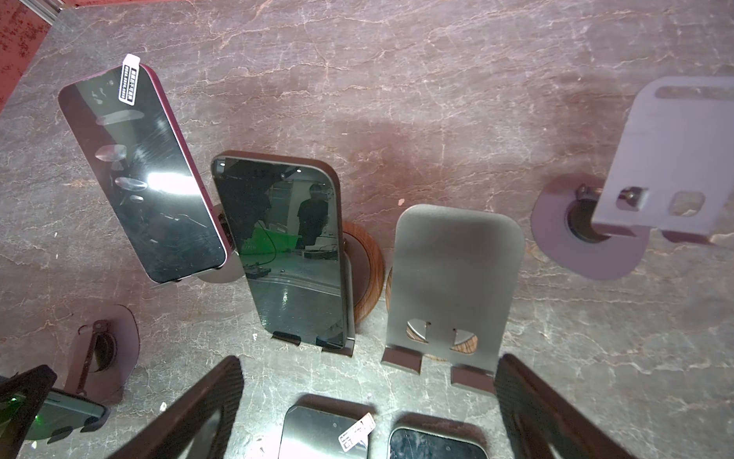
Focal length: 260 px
If I'm looking through this camera, how far away is the phone stand @ (112,352)? Answer in a sentence.
Answer: Its depth is about 26.8 centimeters.
Taking 60 centimeters as the threshold, is pixel (482,192) beyond it from the camera? (yes/no)
Answer: no
Tell me the distance from the camera to pixel (245,243). Answer in a sentence.
Answer: It's about 16.5 centimeters away.
What is the depth value of pixel (675,386)? Answer in a sentence.
Answer: That's 18.8 centimeters.
Quick one: depth of pixel (233,105)? Tell me briefly.
Answer: About 32.8 centimeters.
